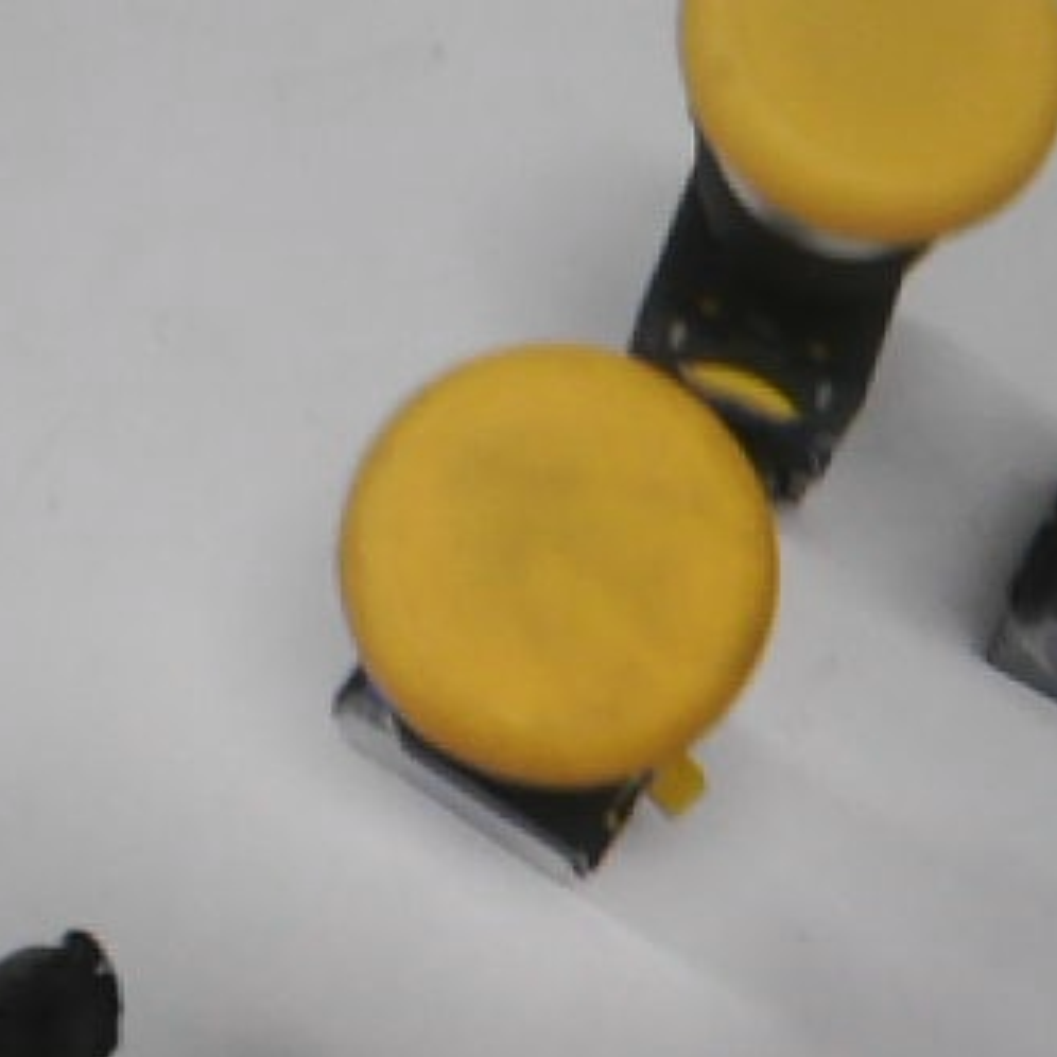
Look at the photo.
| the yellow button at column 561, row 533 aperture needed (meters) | 0.038 |
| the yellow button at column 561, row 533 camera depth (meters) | 0.134 |
